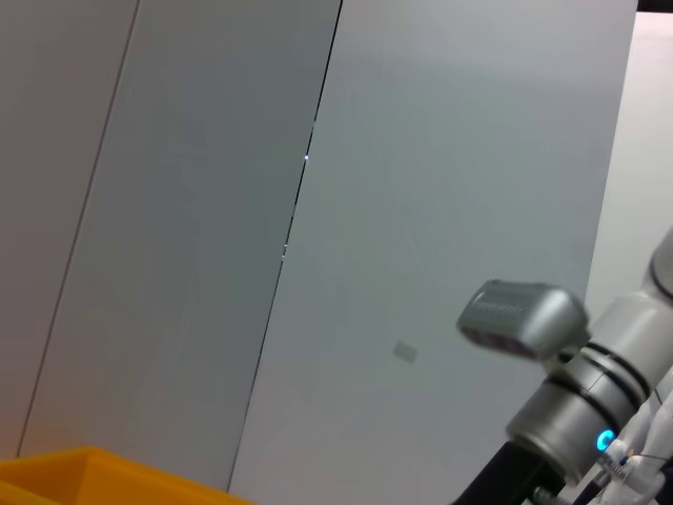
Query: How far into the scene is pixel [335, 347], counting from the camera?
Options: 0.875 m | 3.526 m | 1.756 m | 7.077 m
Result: 0.875 m
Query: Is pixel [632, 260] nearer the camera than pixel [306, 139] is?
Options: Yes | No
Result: No
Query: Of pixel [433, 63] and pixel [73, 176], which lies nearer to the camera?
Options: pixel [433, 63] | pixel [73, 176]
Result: pixel [73, 176]
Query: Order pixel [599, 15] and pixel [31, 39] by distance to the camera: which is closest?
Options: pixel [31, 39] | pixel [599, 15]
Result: pixel [31, 39]
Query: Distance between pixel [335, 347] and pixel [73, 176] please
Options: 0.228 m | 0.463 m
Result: 0.463 m
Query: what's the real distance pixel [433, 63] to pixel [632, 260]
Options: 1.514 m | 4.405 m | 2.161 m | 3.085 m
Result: 2.161 m
